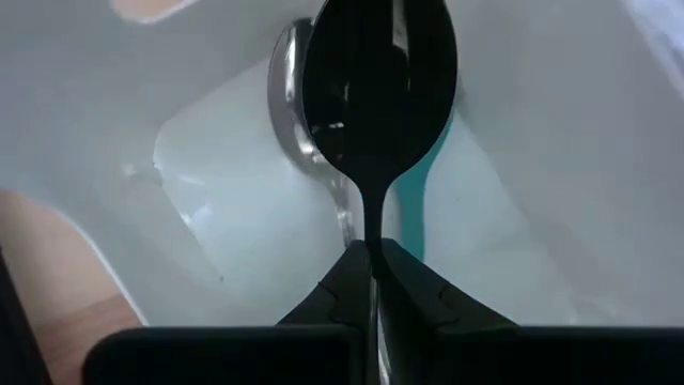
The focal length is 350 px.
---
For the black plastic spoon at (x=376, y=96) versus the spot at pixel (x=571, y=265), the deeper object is the spot at pixel (x=571, y=265).
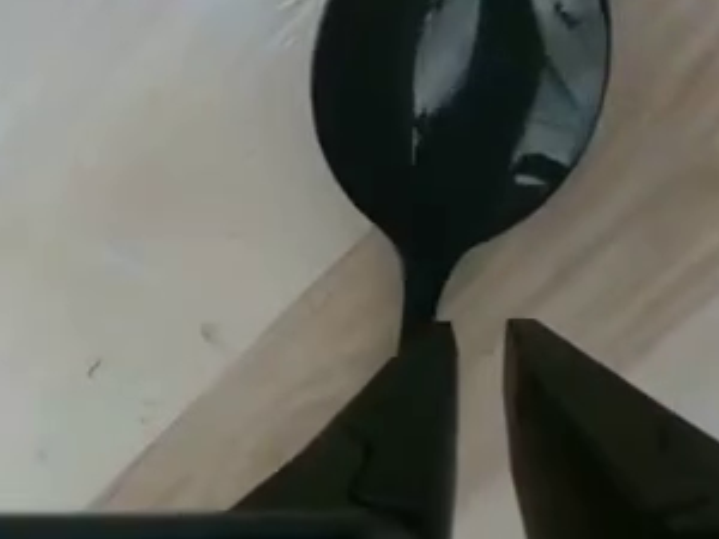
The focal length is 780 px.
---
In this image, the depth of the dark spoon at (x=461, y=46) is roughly 9.7 cm.
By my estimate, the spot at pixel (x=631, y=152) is 11.4 cm from the camera.
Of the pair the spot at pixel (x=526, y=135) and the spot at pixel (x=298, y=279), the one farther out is the spot at pixel (x=298, y=279).
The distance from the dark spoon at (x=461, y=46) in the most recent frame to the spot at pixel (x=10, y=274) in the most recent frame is 8.0 cm.
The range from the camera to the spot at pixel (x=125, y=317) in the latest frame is 12.8 cm.
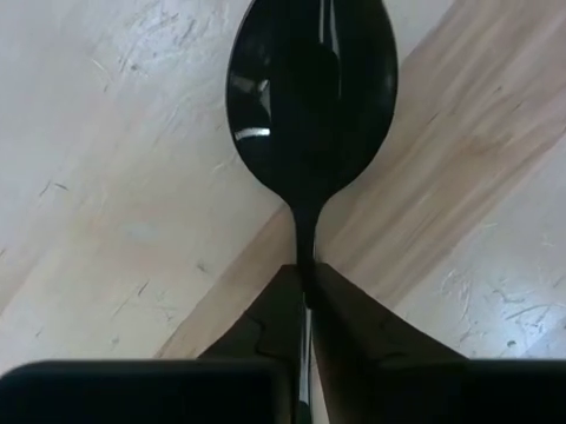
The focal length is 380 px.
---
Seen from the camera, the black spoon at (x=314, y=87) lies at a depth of 9.5 cm.
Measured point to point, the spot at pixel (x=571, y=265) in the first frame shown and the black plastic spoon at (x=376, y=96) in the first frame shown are 13.6 cm apart.
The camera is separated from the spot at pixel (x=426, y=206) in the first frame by 15.0 cm.
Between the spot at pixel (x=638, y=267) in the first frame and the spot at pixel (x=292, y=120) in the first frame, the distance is 17.5 cm.
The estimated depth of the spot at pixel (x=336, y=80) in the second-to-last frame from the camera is 10.1 cm.
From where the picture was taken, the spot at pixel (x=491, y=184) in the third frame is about 10.7 cm away.
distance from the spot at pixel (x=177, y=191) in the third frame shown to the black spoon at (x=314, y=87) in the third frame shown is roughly 4.5 cm
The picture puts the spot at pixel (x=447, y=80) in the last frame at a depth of 9.9 cm.
